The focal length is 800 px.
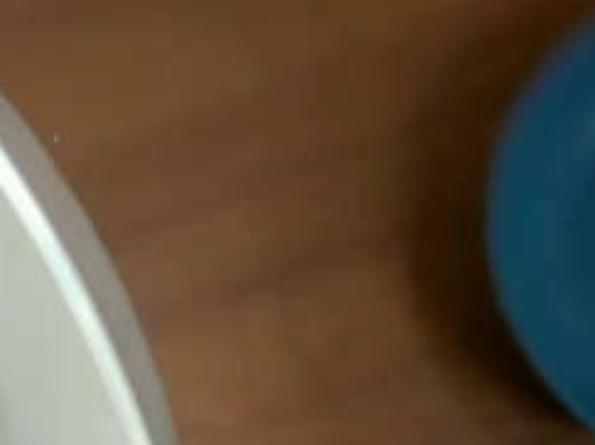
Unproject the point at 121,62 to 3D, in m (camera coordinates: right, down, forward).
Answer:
(-0.090, -0.081, 0.398)

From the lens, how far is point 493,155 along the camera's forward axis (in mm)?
371

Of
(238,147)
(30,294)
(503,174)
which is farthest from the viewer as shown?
(238,147)

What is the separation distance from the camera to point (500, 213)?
327mm

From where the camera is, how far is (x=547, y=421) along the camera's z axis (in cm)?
33.9

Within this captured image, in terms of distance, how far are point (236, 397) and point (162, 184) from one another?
0.107 meters

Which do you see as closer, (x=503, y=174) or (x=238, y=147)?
(x=503, y=174)

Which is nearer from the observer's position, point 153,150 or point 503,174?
point 503,174

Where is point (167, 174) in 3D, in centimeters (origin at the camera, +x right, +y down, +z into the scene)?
(-6.3, -2.3, 38.1)

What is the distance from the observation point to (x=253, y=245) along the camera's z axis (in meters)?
0.368

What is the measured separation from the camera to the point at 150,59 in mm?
397

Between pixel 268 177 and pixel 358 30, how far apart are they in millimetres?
84

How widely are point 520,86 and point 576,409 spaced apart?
0.148 metres

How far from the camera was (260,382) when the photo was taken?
0.352 meters

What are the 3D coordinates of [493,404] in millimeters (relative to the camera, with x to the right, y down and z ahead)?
(81, 77, 342)

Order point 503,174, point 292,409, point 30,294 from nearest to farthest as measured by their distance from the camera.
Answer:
point 30,294 < point 503,174 < point 292,409

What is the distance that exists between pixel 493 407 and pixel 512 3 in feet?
0.611

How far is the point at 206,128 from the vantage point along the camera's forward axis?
0.385 m

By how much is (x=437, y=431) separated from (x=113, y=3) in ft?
0.859

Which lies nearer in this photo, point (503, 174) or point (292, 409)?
point (503, 174)

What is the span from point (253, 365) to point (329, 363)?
3.4cm

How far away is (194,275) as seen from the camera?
0.367 m

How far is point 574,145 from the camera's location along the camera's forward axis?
36.1 centimetres
